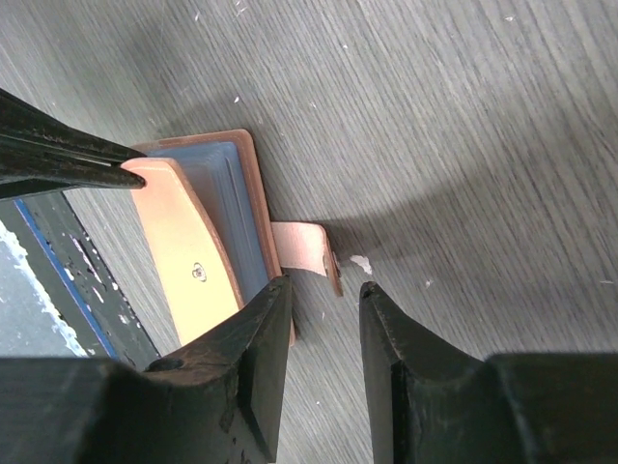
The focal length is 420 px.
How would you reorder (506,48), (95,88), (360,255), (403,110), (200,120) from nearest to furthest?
1. (506,48)
2. (403,110)
3. (360,255)
4. (200,120)
5. (95,88)

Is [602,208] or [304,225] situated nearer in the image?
[602,208]

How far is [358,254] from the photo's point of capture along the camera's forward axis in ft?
0.54

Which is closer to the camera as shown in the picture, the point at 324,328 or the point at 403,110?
the point at 403,110

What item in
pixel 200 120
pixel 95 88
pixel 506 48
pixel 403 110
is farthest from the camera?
pixel 95 88

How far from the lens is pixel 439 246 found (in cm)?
14.4

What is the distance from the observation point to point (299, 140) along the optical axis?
0.16 m

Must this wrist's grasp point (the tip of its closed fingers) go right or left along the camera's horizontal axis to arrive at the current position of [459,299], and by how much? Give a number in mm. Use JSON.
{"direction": "right", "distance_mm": 49}

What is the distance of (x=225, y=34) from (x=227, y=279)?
0.09m

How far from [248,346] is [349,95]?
0.09 metres

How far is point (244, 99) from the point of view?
16.8 centimetres

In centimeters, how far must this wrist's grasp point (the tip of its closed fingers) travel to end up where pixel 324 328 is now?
4.9

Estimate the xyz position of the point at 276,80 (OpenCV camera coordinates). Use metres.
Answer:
(-0.012, -0.056, 0.156)

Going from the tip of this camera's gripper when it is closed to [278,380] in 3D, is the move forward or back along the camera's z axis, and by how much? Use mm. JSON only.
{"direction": "back", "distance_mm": 35}

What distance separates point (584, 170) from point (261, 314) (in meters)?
0.10

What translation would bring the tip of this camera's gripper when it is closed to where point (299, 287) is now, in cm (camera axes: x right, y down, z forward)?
(-0.9, 0.5, 4.2)

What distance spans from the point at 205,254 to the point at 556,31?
0.14 m

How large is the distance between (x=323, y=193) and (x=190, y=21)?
0.284 feet

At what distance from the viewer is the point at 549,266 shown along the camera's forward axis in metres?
0.12

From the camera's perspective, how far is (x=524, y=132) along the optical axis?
0.380ft

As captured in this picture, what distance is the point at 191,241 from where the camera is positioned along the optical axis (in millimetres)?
169

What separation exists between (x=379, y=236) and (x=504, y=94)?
0.212 ft

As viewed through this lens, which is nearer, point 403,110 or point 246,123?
point 403,110

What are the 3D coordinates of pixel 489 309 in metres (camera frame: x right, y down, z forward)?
(0.063, 0.027, 0.142)

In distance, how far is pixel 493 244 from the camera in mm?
133

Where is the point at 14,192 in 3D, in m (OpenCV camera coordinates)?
(-0.127, -0.017, 0.186)

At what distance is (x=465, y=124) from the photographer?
0.407ft
